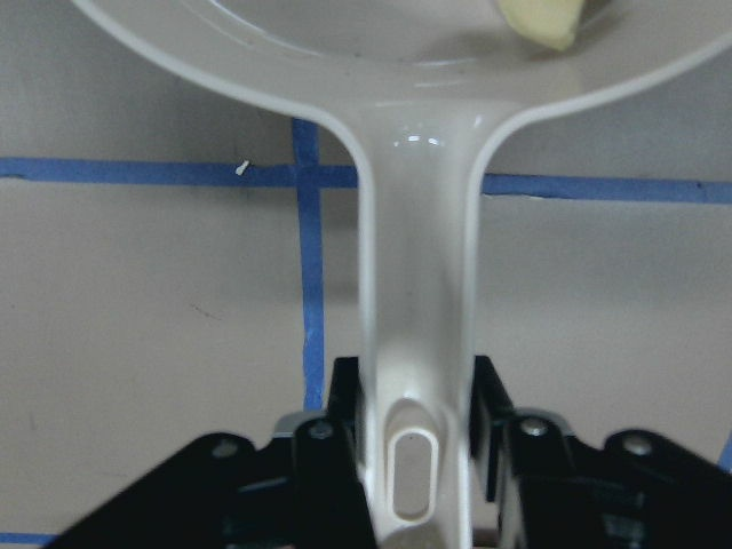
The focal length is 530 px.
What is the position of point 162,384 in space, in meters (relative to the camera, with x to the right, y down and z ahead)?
(-0.105, 0.056, 0.266)

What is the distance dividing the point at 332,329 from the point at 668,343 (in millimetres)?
163

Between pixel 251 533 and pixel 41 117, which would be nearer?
pixel 251 533

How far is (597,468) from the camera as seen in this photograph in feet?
0.335

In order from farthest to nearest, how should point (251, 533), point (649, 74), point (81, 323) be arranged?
1. point (81, 323)
2. point (649, 74)
3. point (251, 533)

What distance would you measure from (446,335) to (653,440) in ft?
0.207

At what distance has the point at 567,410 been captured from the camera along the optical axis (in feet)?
0.886

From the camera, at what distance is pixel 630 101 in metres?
0.217

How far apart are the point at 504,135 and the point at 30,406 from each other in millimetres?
268

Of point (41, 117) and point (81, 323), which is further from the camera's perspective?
point (81, 323)

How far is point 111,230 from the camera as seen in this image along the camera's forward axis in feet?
0.776

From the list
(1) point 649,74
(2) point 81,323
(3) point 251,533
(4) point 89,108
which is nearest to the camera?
(3) point 251,533

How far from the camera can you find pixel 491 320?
0.827 ft

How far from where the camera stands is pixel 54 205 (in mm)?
232

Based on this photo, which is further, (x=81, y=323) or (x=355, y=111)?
(x=81, y=323)

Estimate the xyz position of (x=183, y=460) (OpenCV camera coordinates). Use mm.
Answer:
(-34, 34, 97)

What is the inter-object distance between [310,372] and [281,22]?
0.158 m

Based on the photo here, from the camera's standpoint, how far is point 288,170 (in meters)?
0.227

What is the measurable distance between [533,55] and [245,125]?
11.6cm

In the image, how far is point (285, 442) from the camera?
106 millimetres

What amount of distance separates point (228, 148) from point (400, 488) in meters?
0.151

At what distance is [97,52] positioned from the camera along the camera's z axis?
0.689 feet

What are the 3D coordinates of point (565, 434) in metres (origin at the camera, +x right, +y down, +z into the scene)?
(0.039, 0.033, 0.107)
